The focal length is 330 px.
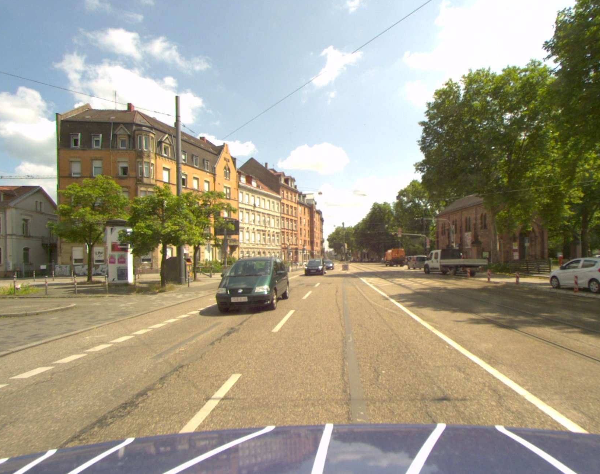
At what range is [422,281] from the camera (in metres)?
22.1

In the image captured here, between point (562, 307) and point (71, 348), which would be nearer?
point (71, 348)

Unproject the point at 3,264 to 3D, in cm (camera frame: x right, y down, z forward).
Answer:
(-3367, 339, 4154)

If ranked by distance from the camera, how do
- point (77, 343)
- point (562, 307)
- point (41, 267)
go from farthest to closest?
point (41, 267), point (562, 307), point (77, 343)

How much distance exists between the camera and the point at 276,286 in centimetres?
1070

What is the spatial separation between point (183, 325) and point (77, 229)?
825 inches

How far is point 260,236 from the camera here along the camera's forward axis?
6467 centimetres

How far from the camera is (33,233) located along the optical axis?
44.8 m

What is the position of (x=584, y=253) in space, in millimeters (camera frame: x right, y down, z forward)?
(45590, 2594, 48751)

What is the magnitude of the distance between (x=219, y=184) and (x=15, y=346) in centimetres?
4798

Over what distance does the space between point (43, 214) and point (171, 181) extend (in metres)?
16.9

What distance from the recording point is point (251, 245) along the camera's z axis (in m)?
61.6

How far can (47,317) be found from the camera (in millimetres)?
11494

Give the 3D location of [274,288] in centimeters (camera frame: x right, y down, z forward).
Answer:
(-73, 165, 1054)

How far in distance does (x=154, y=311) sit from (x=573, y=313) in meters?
13.5

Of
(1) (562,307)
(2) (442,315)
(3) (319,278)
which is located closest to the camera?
(2) (442,315)

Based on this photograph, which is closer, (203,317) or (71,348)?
(71,348)

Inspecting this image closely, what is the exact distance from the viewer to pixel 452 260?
27090 mm

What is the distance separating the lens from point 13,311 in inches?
492

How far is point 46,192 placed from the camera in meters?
47.2

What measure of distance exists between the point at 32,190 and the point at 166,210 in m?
36.8

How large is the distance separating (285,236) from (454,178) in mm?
47640

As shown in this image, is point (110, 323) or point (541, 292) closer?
point (110, 323)
